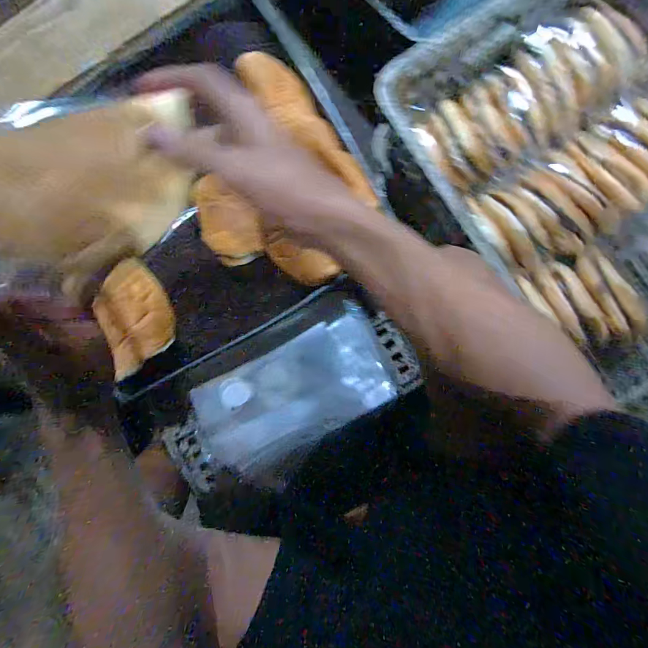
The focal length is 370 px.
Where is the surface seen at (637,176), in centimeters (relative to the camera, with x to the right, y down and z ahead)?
(45.8, -21.5, 54.0)

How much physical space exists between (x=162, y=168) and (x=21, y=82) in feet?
1.941

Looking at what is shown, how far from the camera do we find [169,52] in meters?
0.555

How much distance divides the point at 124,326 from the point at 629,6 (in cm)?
84.5

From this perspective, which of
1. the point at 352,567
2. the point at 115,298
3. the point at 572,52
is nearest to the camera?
the point at 352,567

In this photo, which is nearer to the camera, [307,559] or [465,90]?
[307,559]

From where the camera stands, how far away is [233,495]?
0.489 meters

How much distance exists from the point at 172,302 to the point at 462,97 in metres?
0.545

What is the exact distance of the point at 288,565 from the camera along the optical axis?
452mm

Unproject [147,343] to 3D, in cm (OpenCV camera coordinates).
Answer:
(-24.6, 2.8, 51.6)

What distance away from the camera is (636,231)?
0.593 m

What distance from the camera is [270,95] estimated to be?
1.645 feet

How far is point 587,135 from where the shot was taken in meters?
0.577

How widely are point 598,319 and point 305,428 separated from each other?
0.433 metres

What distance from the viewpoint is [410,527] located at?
449 millimetres

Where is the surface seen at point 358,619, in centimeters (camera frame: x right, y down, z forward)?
(3.9, 32.9, 41.2)

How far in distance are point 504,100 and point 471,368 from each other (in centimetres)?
41.3

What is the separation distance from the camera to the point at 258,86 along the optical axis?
49.4 cm

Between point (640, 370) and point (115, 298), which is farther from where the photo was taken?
point (640, 370)

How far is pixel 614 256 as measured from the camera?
0.583 meters

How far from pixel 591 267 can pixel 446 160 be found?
26.4 centimetres

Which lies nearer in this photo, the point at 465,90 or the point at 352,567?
the point at 352,567

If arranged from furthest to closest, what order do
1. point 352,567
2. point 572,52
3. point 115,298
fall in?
point 572,52 > point 115,298 > point 352,567
